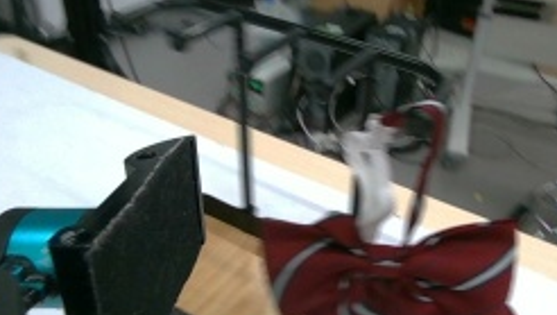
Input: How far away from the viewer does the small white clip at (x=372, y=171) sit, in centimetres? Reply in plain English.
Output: Estimated at 24.3 centimeters.
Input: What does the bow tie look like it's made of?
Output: It looks like it's made of fabric.
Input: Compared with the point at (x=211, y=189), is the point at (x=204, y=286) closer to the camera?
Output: Yes
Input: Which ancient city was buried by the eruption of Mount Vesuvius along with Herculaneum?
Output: Pompeii
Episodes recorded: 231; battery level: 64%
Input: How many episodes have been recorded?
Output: 231 episodes
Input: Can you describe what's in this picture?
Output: A dark red bow tie with pale stripes hangs from a small black rack on a table, with a black gripper part at the left and blurry equipment in the background.
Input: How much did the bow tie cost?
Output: The photo can't show that.
